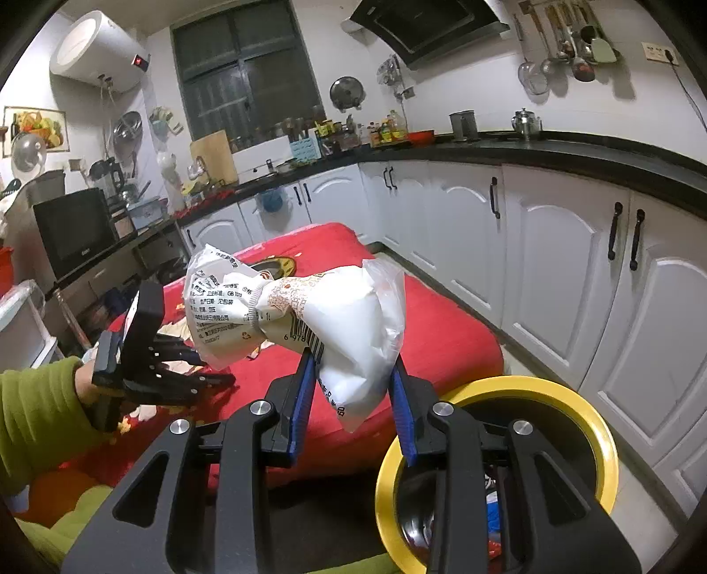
**Question:** For this image, is the camera closer to the point at <359, 114> or not, when compared with the point at <530, 306>? (yes/no)
**Answer:** no

**Question:** Give me the depth of the point at <325, 241>. Answer in m.
**Answer:** The camera is 0.68 m from the point at <325, 241>.

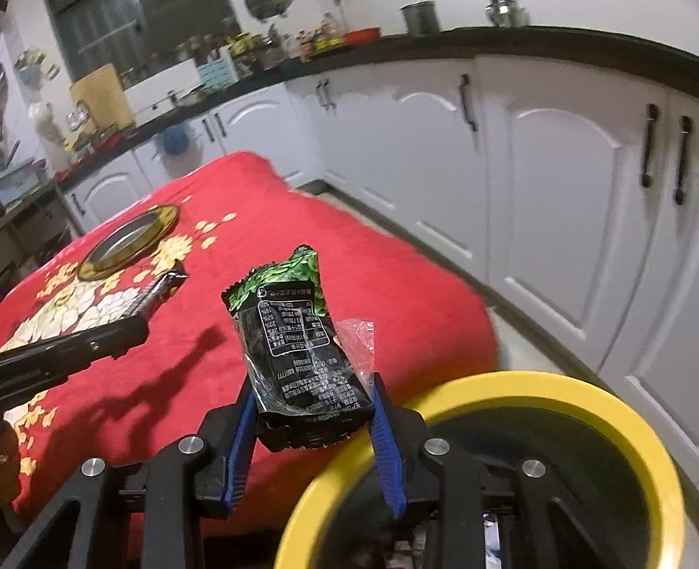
**Question:** For this image, is the camera closer to the point at <293, 468> or not, when compared with the point at <209, 144>? (yes/no)
**Answer:** yes

**Question:** Give me the depth of the point at <290, 192>. Answer in m.
**Answer:** The camera is 0.40 m from the point at <290, 192>.

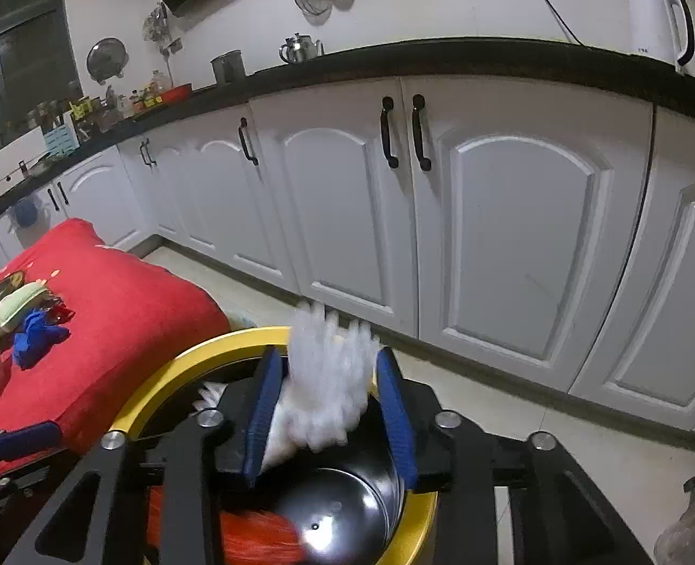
**Question:** For this image, is the camera closer to the point at <265, 212> or not, when compared with the point at <130, 83>? (yes/no)
**Answer:** yes

**Question:** Give me the depth of the point at <245, 53>. Answer in m.
**Answer:** The camera is 1.20 m from the point at <245, 53>.

